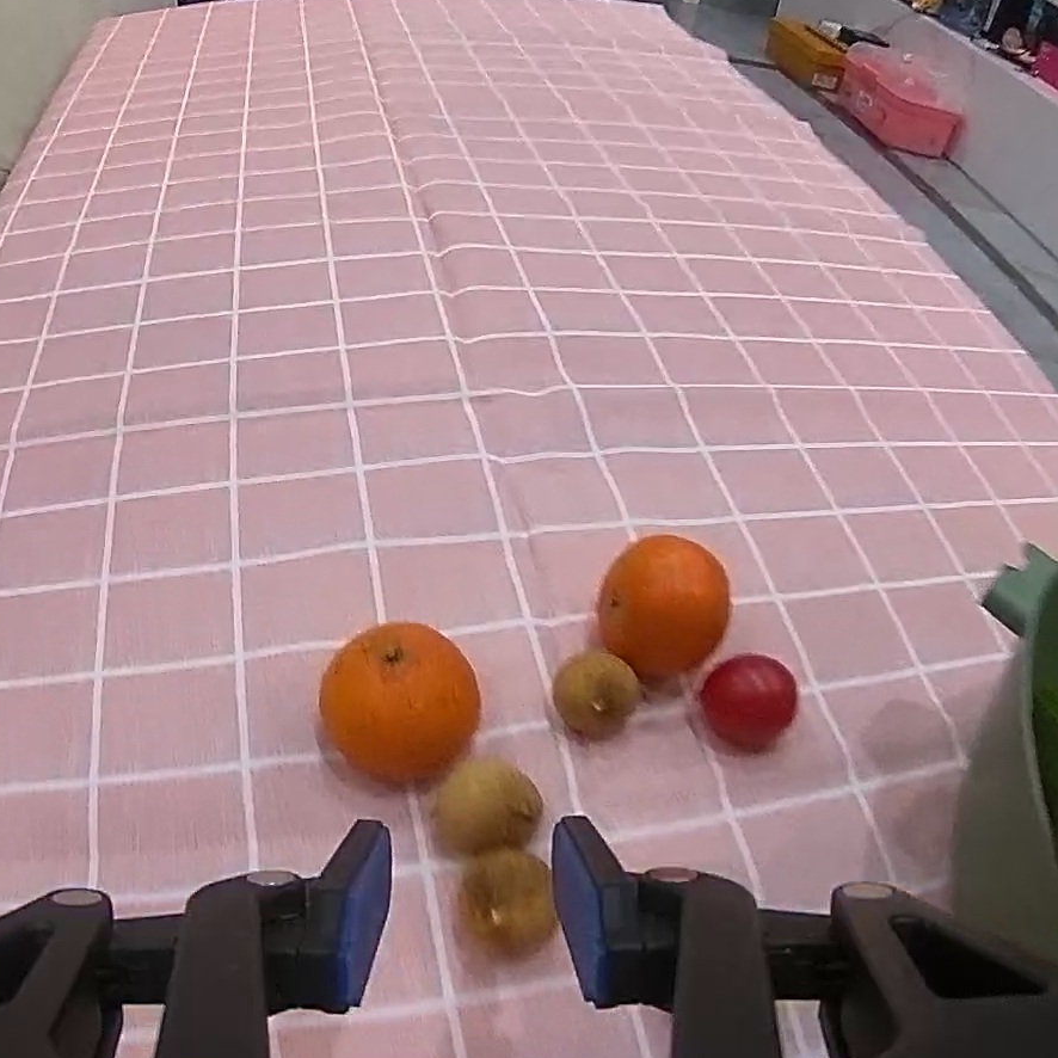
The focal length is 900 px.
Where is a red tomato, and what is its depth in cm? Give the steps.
Location: (748, 702)
Endpoints: (715, 738), (782, 662)
Size in the image = √((782 - 715)² + (738 - 662)²) = 101 px
Physical size ≈ 3.2 cm
Depth = focal length · physical size / size in the image = 900 · 3.2 / 101 = 28.5 cm
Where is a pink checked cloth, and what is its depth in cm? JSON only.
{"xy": [467, 248], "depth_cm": 44.1}
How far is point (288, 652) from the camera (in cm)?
28.8
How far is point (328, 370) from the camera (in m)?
0.38
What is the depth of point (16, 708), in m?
0.27
